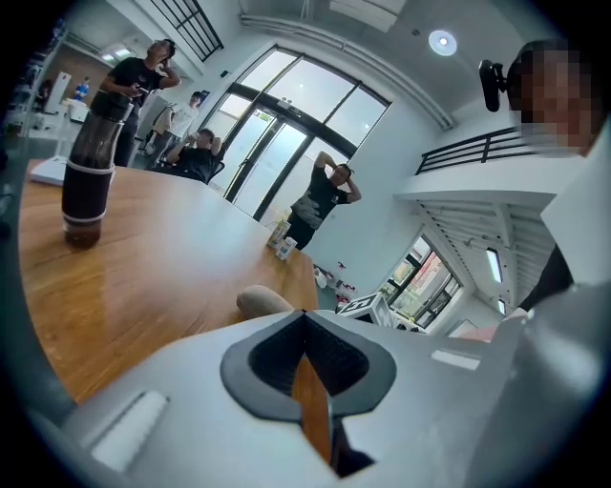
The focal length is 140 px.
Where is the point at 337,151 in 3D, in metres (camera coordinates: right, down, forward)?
(0.680, -1.925, 2.756)

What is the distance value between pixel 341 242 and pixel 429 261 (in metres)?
2.397

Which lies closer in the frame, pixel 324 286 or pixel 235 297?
pixel 235 297

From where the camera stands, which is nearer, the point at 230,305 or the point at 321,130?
the point at 230,305

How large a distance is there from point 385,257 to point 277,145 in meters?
3.371

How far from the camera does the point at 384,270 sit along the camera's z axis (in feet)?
9.595

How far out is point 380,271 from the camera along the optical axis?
2.929m

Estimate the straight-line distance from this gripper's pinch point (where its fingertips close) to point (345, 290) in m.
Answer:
3.052

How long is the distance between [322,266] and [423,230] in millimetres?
2432

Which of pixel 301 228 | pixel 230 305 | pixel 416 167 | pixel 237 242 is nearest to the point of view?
pixel 230 305

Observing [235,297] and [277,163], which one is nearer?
[235,297]

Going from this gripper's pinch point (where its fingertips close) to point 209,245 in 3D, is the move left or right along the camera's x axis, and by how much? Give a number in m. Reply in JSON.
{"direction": "left", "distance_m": 0.299}

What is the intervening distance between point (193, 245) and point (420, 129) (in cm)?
435.5

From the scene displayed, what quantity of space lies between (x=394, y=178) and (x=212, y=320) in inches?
133.80

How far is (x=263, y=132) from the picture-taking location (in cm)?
261.9

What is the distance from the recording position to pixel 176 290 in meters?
0.206

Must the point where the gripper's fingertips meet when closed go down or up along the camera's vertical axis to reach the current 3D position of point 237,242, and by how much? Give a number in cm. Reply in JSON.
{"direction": "up", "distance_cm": 4.6}

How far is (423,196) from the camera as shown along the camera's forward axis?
1991 mm

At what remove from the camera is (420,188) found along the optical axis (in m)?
2.016

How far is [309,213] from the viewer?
1.504 m

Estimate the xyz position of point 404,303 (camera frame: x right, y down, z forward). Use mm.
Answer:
(2542, 1634, 3112)

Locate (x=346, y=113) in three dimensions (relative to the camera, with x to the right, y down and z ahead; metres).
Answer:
(0.900, -2.835, 2.528)

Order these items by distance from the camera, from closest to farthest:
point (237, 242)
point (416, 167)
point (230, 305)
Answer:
point (230, 305), point (237, 242), point (416, 167)

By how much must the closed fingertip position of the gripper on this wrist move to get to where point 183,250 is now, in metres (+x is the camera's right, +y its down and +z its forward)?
(-0.317, -0.029, 0.190)

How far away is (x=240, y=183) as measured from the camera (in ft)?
9.449

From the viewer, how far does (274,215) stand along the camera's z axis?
10.189ft

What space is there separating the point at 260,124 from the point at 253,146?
21.25 inches
